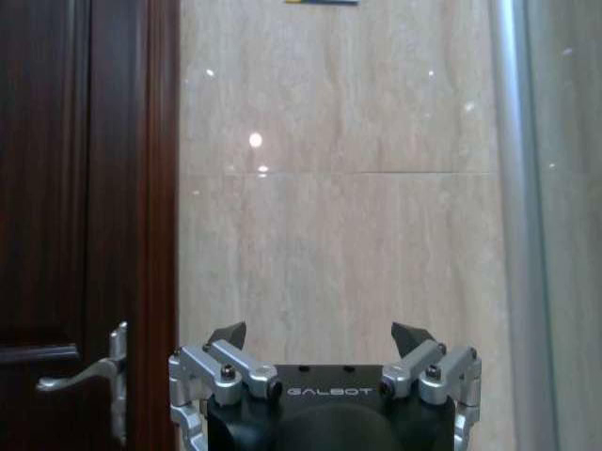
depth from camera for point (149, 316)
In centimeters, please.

40.9

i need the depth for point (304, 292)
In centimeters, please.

44.8

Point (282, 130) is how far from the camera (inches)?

18.2

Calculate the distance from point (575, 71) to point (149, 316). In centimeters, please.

73.7

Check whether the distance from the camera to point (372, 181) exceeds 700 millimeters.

no

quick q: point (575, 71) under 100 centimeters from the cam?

yes

